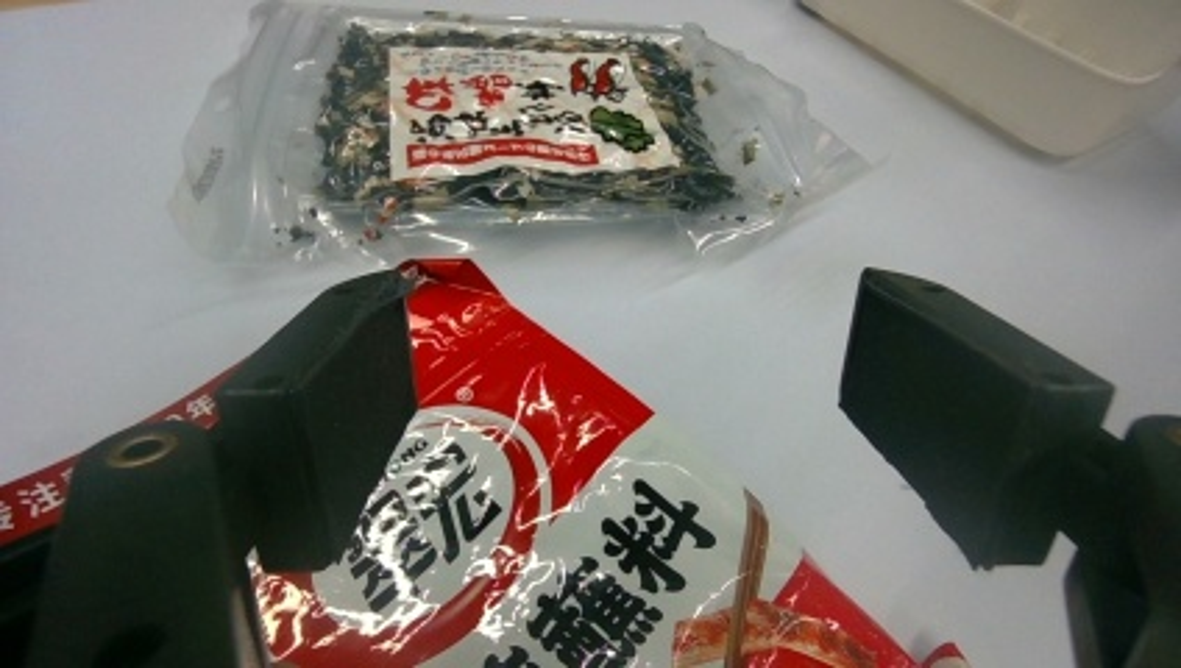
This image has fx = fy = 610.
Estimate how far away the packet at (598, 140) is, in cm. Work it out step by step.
True size ~ 27.5 cm
Edge pixels: (193, 127), (847, 149)
Size in pixels = sqrt((847 - 193)**2 + (149 - 127)**2) = 654 px
Depth = focal length * true size / size in pixels = 610 * 27.5 / 654 = 25.6 cm
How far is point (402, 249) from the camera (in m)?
0.219
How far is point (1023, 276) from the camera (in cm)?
27.3
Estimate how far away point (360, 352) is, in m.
0.085
